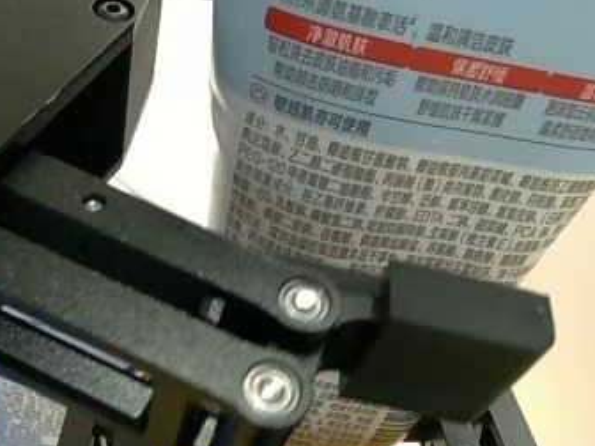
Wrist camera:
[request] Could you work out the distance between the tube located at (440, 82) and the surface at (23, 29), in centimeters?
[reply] ~5.1 cm
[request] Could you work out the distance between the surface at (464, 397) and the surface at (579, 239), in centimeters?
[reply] ~36.2 cm
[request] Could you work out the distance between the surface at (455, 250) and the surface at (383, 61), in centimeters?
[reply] ~3.4 cm
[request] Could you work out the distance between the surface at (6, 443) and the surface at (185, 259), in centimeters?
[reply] ~28.8 cm
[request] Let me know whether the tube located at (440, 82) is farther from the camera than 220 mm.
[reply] no
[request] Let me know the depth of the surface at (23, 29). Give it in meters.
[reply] ~0.078 m
